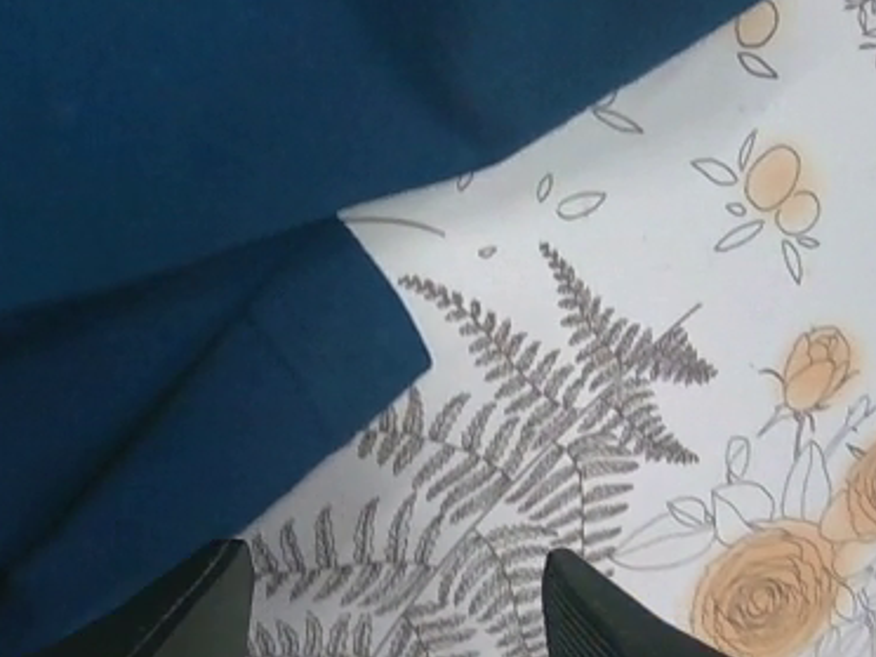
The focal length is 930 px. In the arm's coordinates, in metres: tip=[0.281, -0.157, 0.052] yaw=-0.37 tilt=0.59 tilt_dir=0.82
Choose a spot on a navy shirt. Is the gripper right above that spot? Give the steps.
Navy shirt: at (22, 302)
Going straight down, the gripper lands at: (345, 481)
Error right in the image ≈ -0.052 m
Error up in the image ≈ 0.043 m
Image right, in the arm's axes = (cos(yaw), sin(yaw)) = (cos(-0.37), sin(-0.37)) = (0.932, -0.362)
Image up, in the arm's axes = (-sin(yaw), cos(yaw)) = (0.362, 0.932)
Move = error right × image right + error up × image up = -0.052 × (0.932, -0.362) + 0.043 × (0.362, 0.932) = (-0.033, 0.059) m
Goal = tip + move = (0.281, -0.157) + (-0.033, 0.059) = (0.248, -0.098) m
Distance to move = √((-0.033)² + 0.059²) = 0.068 m
Lined up (within 0.02 m)? 0.068 ≥ 0.02, so no
